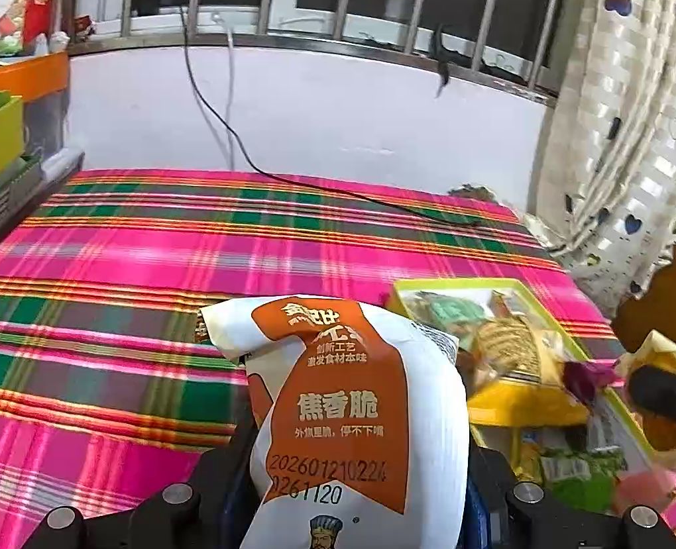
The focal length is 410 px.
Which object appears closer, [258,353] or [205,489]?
[205,489]

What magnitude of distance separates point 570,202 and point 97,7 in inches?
43.06

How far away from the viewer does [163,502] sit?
0.222ft

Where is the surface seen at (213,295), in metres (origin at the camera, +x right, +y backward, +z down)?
(-0.115, -0.367, 0.018)

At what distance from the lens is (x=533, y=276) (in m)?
0.50

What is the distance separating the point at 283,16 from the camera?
2.306 feet

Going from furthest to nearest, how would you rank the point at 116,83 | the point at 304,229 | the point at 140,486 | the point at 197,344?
the point at 116,83
the point at 304,229
the point at 197,344
the point at 140,486

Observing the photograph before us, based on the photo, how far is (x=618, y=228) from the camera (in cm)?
79.1

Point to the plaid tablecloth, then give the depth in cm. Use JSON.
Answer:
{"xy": [86, 291], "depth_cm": 33.9}

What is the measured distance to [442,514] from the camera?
0.223 feet

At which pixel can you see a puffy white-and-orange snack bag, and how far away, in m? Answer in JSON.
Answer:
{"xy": [351, 444], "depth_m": 0.072}

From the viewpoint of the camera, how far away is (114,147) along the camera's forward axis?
0.74 m

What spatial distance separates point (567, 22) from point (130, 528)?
1.04 metres

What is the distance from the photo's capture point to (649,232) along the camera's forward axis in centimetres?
77.1

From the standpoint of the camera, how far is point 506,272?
19.27 inches

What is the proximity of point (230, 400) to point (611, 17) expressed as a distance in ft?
2.95

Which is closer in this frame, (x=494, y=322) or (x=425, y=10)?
(x=494, y=322)

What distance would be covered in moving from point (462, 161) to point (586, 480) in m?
0.73

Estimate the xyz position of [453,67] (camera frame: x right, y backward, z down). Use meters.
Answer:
(0.225, -0.716, -0.418)
